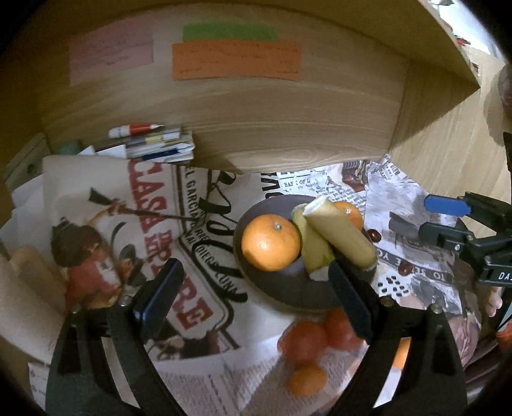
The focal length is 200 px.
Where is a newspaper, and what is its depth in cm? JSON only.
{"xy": [107, 236], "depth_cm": 18.6}
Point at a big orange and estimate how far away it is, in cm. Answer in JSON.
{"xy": [271, 240], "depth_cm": 19.8}
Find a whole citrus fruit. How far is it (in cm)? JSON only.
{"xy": [347, 208], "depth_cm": 25.0}
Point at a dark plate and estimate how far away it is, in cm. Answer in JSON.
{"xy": [288, 286], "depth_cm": 20.7}
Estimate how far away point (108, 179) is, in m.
0.158
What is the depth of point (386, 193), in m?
0.402
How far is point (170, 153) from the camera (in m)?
0.203
